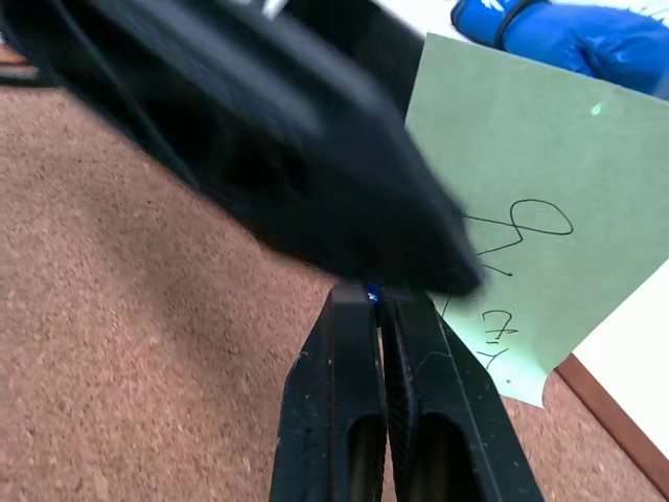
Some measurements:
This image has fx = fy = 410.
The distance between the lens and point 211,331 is 15 centimetres.
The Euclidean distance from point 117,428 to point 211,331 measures 4 centimetres.
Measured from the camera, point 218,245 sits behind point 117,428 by 6 centimetres.
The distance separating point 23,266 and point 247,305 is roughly 8 centimetres.
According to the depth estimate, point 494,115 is 8 centimetres from the camera.
